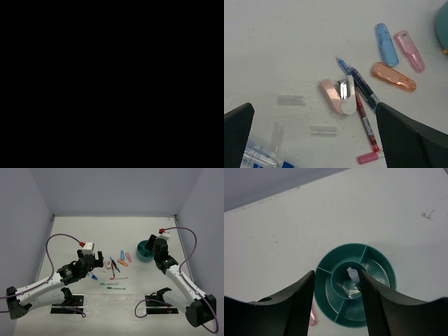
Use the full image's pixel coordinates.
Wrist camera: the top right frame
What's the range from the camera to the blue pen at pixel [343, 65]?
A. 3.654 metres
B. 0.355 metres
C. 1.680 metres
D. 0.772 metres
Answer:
B. 0.355 metres
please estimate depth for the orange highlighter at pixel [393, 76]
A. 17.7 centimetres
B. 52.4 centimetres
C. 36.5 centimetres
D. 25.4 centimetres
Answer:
C. 36.5 centimetres
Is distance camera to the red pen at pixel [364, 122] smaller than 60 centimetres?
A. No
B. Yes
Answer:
B. Yes
